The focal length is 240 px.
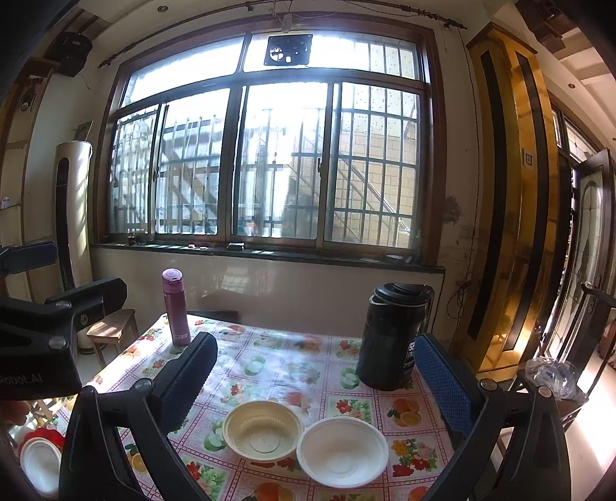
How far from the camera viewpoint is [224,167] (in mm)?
1364

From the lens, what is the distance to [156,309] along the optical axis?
1.49 m

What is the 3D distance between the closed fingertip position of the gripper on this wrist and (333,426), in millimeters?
343

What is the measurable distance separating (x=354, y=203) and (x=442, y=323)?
3.278 ft

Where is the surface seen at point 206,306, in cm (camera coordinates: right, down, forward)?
(-71.5, 27.3, 145.3)

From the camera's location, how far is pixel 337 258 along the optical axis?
53.39 inches

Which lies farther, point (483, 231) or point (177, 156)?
point (177, 156)

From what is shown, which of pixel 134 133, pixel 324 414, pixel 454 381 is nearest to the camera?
pixel 454 381

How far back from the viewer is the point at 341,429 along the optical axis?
356 millimetres

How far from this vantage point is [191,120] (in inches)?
51.14

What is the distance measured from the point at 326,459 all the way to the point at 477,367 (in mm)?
1285

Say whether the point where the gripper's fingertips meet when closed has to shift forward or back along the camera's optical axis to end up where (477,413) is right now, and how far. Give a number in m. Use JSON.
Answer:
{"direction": "back", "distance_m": 0.074}

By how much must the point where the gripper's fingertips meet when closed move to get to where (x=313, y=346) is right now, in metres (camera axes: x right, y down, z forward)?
(-0.002, 0.204, 0.551)

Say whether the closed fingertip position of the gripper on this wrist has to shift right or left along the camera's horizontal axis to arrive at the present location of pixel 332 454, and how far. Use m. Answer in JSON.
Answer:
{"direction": "right", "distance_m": 0.033}

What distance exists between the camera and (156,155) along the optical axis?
1.34m

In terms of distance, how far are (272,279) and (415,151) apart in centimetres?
126.2

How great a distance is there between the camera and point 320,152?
1375 millimetres

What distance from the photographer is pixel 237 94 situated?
1.23 meters

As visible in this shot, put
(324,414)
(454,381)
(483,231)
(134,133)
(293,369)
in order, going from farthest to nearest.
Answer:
1. (134,133)
2. (483,231)
3. (293,369)
4. (324,414)
5. (454,381)

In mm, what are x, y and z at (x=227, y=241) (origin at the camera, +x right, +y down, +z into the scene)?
(-568, -160, 1475)

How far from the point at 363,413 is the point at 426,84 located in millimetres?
1750

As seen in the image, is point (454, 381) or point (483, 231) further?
point (483, 231)

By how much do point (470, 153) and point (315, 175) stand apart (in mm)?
1010

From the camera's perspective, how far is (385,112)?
131.8cm

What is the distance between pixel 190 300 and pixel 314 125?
141.5 cm

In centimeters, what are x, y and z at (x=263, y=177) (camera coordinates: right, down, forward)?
(-32.3, -55.4, 140.6)
